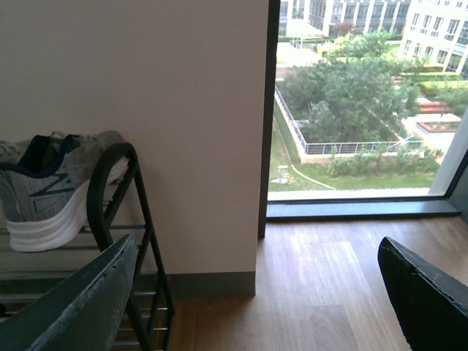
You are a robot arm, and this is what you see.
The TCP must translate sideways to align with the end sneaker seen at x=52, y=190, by two hundred twenty-eight millimetres left.
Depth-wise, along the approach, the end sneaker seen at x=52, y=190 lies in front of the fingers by two hundred eighteen millimetres.
